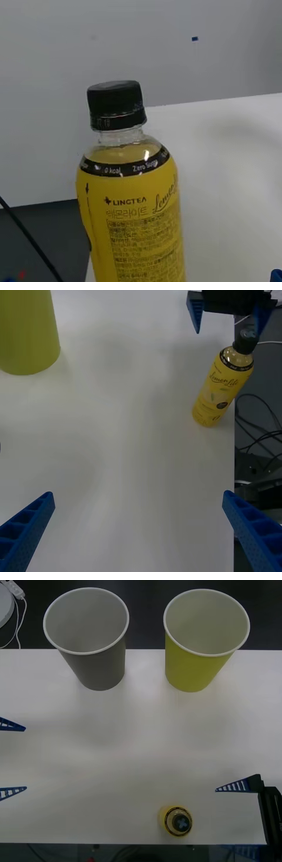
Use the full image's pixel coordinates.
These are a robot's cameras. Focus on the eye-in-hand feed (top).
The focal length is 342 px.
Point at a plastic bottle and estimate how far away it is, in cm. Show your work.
Position in the image: (135, 238)
Opposite edges: (86, 230), (180, 222)
Span in pixels = √((180 - 86)² + (230 - 222)²) = 94 px
True span ≈ 5.8 cm
Depth = focal length · true span / span in pixels = 342 · 5.8 / 94 = 21.1 cm
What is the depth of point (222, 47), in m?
1.695
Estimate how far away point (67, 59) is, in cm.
166.3
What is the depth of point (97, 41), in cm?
163.8
